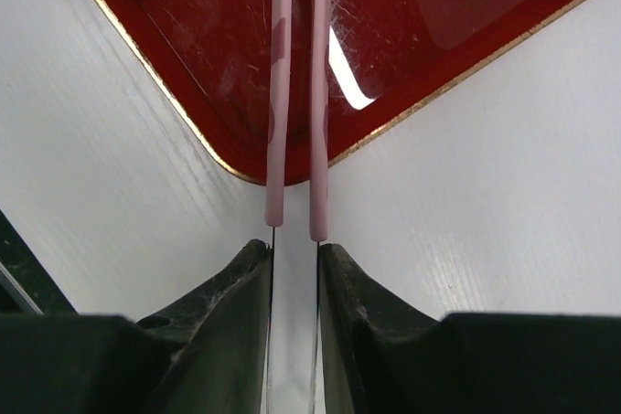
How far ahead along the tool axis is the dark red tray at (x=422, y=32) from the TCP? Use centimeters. roughly 7 cm
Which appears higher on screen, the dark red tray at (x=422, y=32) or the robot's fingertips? the dark red tray at (x=422, y=32)
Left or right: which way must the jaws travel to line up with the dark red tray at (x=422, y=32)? right
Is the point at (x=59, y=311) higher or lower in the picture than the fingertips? lower
